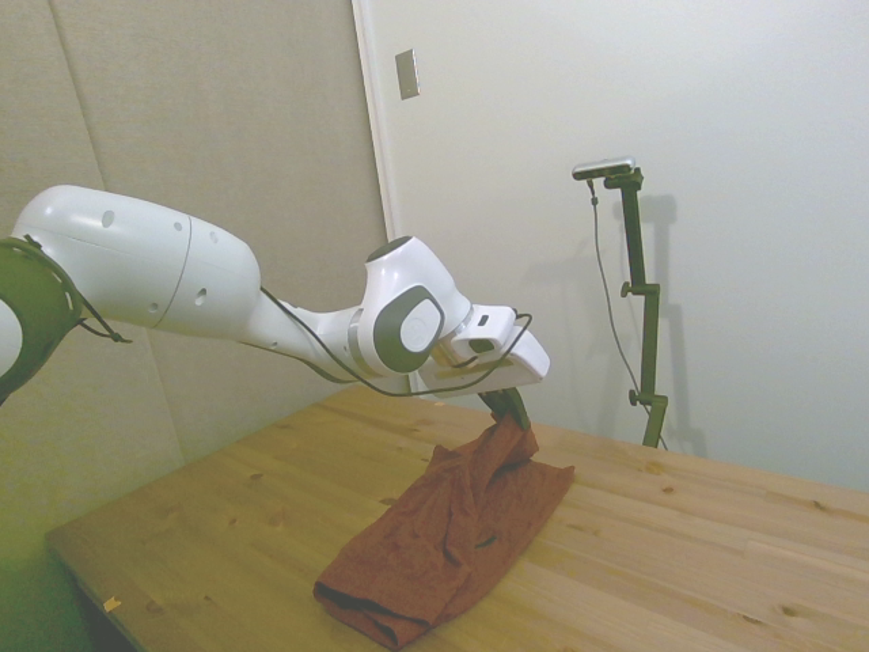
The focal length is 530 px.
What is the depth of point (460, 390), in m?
0.783
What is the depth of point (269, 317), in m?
0.615
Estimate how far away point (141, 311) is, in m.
0.442
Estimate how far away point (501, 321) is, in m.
0.676
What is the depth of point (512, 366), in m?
0.702
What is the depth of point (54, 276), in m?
0.377
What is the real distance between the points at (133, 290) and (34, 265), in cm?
7.2
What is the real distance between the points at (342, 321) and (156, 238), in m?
0.255
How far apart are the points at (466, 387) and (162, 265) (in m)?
0.456
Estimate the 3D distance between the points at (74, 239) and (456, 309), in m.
0.415
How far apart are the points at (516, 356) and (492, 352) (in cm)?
3.2
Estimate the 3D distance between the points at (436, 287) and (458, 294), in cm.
4.4
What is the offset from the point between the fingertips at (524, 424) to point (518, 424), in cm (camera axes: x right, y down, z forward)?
-1.2, -0.2, -1.1
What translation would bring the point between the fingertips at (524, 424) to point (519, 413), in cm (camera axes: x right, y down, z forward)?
-1.3, -2.1, -2.8
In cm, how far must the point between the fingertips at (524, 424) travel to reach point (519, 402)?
4.6
